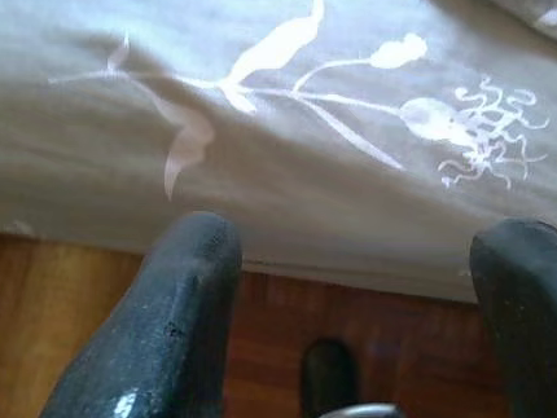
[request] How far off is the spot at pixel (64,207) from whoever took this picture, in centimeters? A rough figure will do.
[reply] It's about 35cm away.
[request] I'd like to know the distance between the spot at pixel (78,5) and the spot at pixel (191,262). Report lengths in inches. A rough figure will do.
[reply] Roughly 11in.
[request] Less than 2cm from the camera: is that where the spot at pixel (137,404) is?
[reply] No.
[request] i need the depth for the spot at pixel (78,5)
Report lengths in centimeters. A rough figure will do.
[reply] The depth is 30cm.
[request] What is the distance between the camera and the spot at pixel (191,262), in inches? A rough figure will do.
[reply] 3in or so.
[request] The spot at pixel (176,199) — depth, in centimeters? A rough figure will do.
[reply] Approximately 31cm.
